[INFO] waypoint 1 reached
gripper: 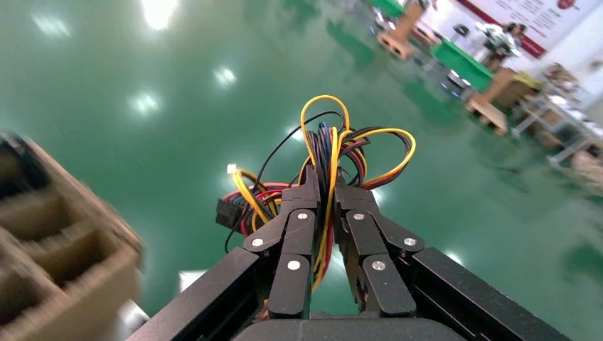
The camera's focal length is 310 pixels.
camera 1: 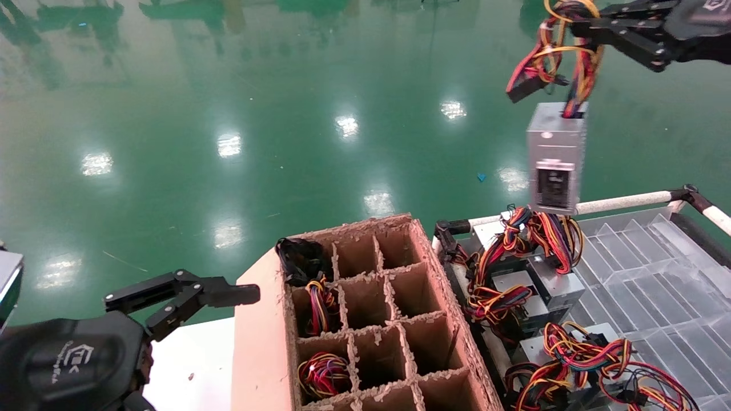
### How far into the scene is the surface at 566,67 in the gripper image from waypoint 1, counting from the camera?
It's 653 centimeters away.

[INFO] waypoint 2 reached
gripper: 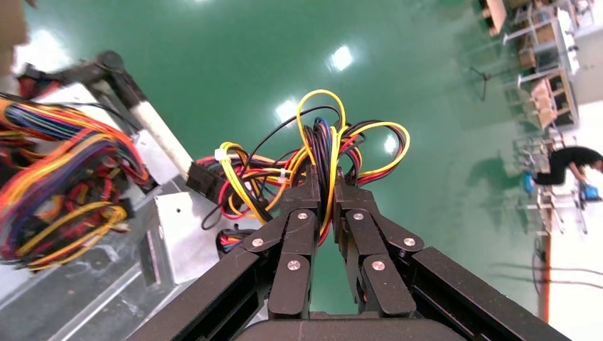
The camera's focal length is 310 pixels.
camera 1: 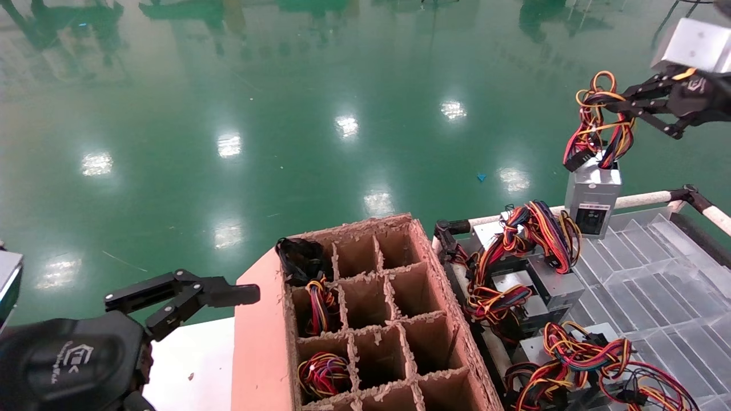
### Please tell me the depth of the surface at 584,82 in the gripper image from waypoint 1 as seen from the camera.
Roughly 642 centimeters.

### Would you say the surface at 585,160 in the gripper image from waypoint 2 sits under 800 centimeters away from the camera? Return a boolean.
true

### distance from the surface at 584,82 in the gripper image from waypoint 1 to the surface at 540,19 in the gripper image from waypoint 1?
~160 centimeters

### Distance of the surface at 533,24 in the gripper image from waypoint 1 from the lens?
Maybe 646 centimeters.

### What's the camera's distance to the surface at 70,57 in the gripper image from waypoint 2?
56 centimeters.

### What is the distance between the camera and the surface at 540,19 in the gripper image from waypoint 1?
Estimated at 638 centimeters.

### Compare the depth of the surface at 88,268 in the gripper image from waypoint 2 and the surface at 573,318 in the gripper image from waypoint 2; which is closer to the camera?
The closer one is the surface at 88,268 in the gripper image from waypoint 2.

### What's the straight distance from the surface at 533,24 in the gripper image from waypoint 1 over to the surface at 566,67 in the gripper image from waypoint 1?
Close to 116 centimeters.

